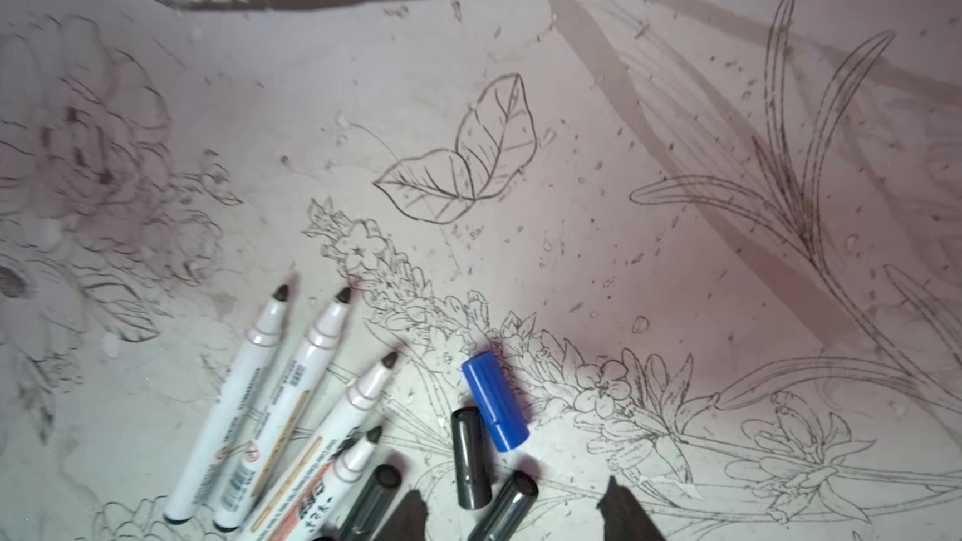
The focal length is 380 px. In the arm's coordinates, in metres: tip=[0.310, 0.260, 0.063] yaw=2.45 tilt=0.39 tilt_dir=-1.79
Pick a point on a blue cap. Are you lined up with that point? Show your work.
Blue cap: at (489, 385)
Spot straight below the gripper: (536, 415)
Offset right in the image: about -0.016 m
Offset up in the image: about 0.015 m
Image right, in the arm's axes = (cos(yaw), sin(yaw)) = (cos(2.45), sin(2.45)) = (-0.770, 0.638)
Image up, in the arm's axes = (-sin(yaw), cos(yaw)) = (-0.638, -0.770)
Move = offset right * image right + offset up * image up = -0.016 * (-0.770, 0.638) + 0.015 * (-0.638, -0.770) = (0.003, -0.022) m
Target = tip + move = (0.310, 0.260) + (0.003, -0.022) = (0.313, 0.238) m
Length of the move = sqrt(0.003^2 + (-0.022)^2) = 0.022 m
Lined up (within 0.02 m)? 0.022 >= 0.02, so no
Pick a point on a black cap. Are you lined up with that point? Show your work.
Black cap: at (381, 488)
Spot straight below the gripper: (536, 415)
Offset right in the image: about -0.063 m
Offset up in the image: about -0.030 m
Image right, in the arm's axes = (cos(yaw), sin(yaw)) = (cos(2.45), sin(2.45)) = (-0.770, 0.638)
Image up, in the arm's axes = (-sin(yaw), cos(yaw)) = (-0.638, -0.770)
Move = offset right * image right + offset up * image up = -0.063 * (-0.770, 0.638) + (-0.030) * (-0.638, -0.770) = (0.068, -0.017) m
Target = tip + move = (0.310, 0.260) + (0.068, -0.017) = (0.378, 0.243) m
Length of the move = sqrt(0.068^2 + (-0.017)^2) = 0.070 m
Lined up (within 0.02 m)? 0.070 >= 0.02, so no
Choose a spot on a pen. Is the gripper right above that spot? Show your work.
Pen: at (251, 363)
Spot straight below the gripper: (536, 415)
Offset right in the image: about -0.117 m
Offset up in the image: about 0.017 m
Image right, in the arm's axes = (cos(yaw), sin(yaw)) = (cos(2.45), sin(2.45)) = (-0.770, 0.638)
Image up, in the arm's axes = (-sin(yaw), cos(yaw)) = (-0.638, -0.770)
Move = offset right * image right + offset up * image up = -0.117 * (-0.770, 0.638) + 0.017 * (-0.638, -0.770) = (0.079, -0.088) m
Target = tip + move = (0.310, 0.260) + (0.079, -0.088) = (0.389, 0.172) m
Length of the move = sqrt(0.079^2 + (-0.088)^2) = 0.118 m
Lined up (within 0.02 m)? 0.118 >= 0.02, so no
